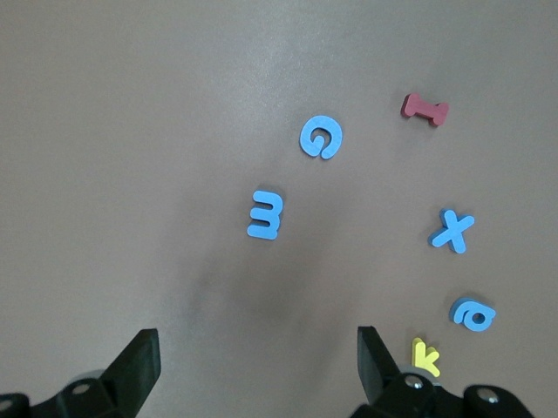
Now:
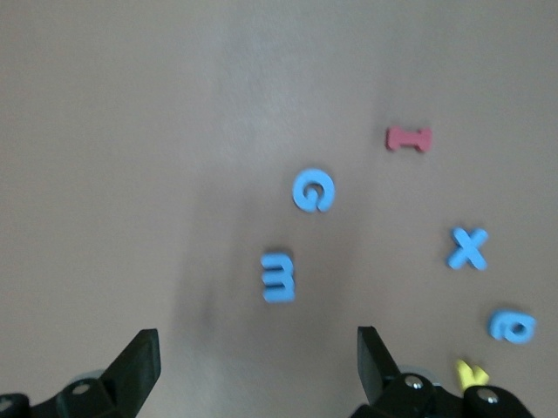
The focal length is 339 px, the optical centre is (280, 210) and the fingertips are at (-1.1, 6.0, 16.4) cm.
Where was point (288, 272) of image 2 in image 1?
[276, 211]
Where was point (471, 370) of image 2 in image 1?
[425, 349]
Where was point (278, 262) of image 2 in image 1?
[269, 199]
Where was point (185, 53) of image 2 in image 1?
out of view
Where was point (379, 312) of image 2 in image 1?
[354, 274]
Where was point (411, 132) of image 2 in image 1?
[429, 104]
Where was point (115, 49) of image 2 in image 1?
out of view
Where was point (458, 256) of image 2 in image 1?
[442, 236]
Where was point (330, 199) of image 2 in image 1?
[335, 150]
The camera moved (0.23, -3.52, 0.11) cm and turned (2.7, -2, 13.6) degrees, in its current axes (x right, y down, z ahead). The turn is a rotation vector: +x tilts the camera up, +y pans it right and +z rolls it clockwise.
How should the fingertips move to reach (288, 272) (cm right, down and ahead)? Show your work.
In image 1: (276, 211)
Lens distortion: small
Without the rotation = (276, 211) rotated by (-2.7, 2, -13.6) degrees = (290, 226)
Disparity in y = 226 - 272 = -46 px
Pixels from centre = 226 - 210 = 16 px
Depth = (focal length · move down - pixels from centre · move ahead) / disparity = (339 · (-3.52) - 16 · 0.11) / (-46) = (-1193.28 - 1.76) / (-46) = -1195.04 / (-46) = 26.0 cm
Right of the camera = (x - centre x) · depth / focal length = (288 - 280) · 26.0 / 339 = 0.6 cm
Down from the camera = (y - centre y) · depth / focal length = (272 - 210) · 26.0 / 339 = 4.8 cm
Offset = (right, down, depth) - fingertips = (0.6, 4.8, 26.0) - (-1.1, 6.0, 16.4) = (1.7, -1.2, 9.6) cm
Between the fingers? no
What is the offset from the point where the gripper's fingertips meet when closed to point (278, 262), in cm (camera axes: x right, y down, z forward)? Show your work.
In image 1: (269, 199)
Lens distortion: small
Without the rotation = (269, 199) rotated by (-2.7, 2, -13.6) degrees = (280, 216)
Disparity in y = 216 - 262 = -46 px
Pixels from centre = 216 - 210 = 6 px
Depth = (focal length · move down - pixels from centre · move ahead) / disparity = (339 · (-3.52) - 6 · 0.11) / (-46) = (-1193.28 - 0.66) / (-46) = -1193.94 / (-46) = 26.0 cm
Right of the camera = (x - centre x) · depth / focal length = (278 - 280) · 26.0 / 339 = -0.2 cm
Down from the camera = (y - centre y) · depth / focal length = (262 - 210) · 26.0 / 339 = 4.0 cm
Offset = (right, down, depth) - fingertips = (-0.2, 4.0, 26.0) - (-1.1, 6.0, 16.4) = (0.9, -2.0, 9.6) cm
Between the fingers? no
